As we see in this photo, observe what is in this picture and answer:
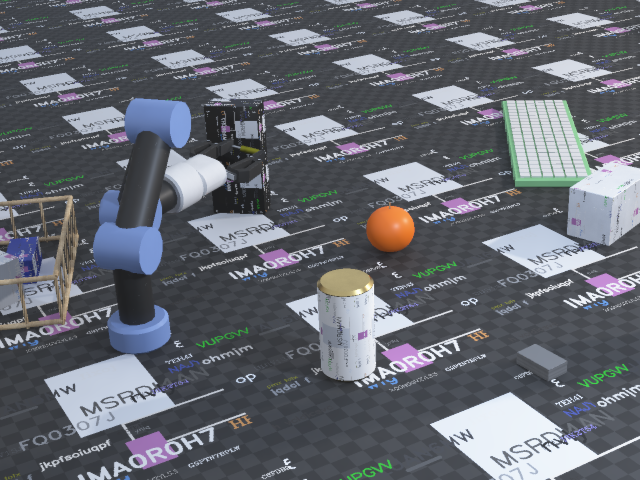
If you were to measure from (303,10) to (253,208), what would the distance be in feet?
4.831

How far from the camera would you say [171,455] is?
1.114m

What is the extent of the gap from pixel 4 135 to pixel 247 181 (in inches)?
31.81

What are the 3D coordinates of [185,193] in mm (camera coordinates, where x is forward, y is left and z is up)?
(1446, 188, 65)

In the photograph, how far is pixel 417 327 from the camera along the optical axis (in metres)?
1.337

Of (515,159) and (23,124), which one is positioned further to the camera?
(23,124)

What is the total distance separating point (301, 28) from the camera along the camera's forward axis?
111.17 inches

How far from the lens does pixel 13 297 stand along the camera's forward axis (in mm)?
1443

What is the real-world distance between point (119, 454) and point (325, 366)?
0.263 meters

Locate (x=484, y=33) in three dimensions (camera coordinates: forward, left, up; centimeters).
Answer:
(268.6, -42.7, 53.6)

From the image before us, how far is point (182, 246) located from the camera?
5.222 ft

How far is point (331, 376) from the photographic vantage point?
1228 millimetres

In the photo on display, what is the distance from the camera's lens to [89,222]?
1.691 m

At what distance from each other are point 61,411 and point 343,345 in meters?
0.336

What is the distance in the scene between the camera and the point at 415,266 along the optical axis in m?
1.495

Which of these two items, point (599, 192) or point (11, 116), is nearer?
point (599, 192)

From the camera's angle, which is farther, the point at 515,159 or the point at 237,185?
the point at 515,159
